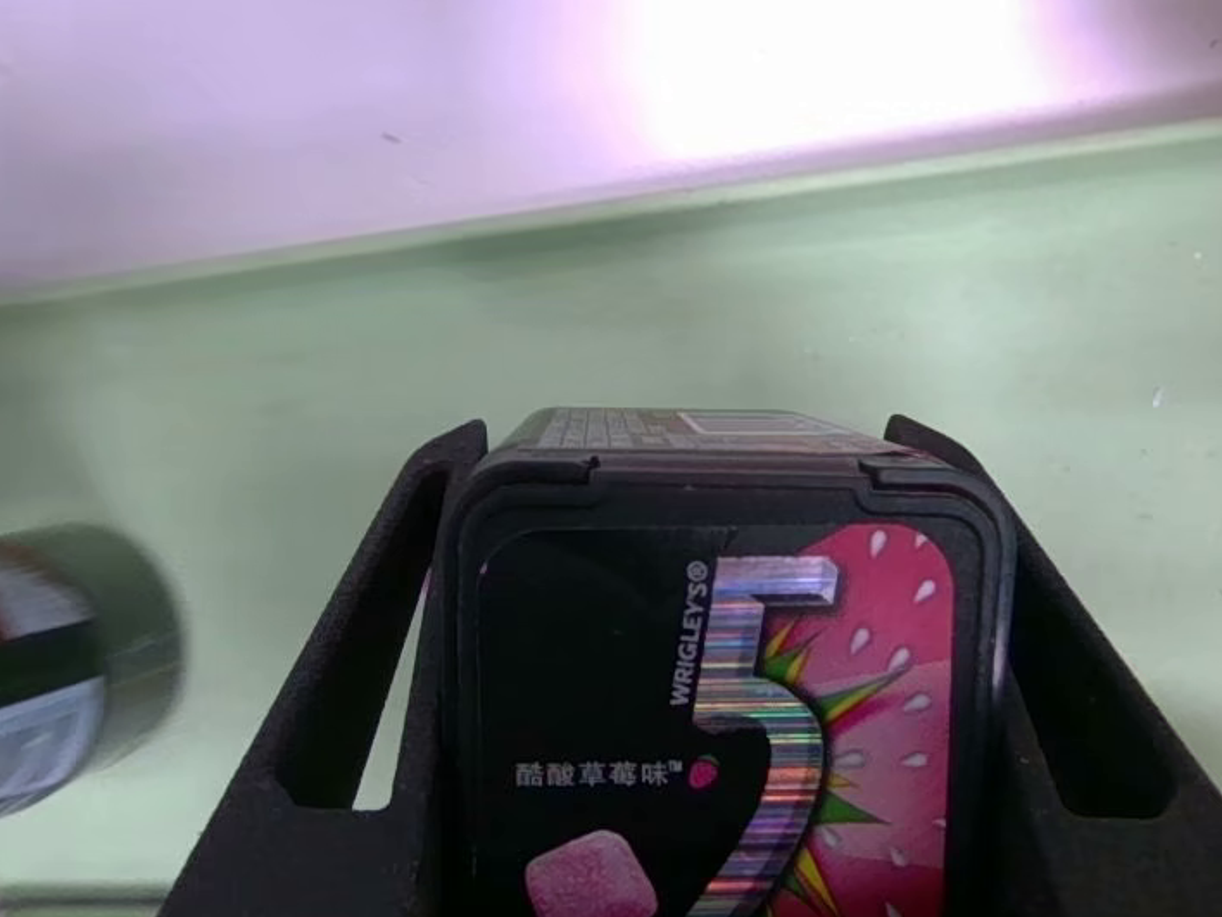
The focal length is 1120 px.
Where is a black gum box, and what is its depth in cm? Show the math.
Position in the image: (722, 575)
Edges: (445, 694), (986, 744)
Size in pixels = √((986 - 445)² + (744 - 694)²) = 543 px
Real size ≈ 4.4 cm
Depth = focal length × real size / size in pixels = 1120 × 4.4 / 543 = 9.1 cm
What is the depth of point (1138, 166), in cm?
17.0
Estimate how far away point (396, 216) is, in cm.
20.1
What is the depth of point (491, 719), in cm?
9.0
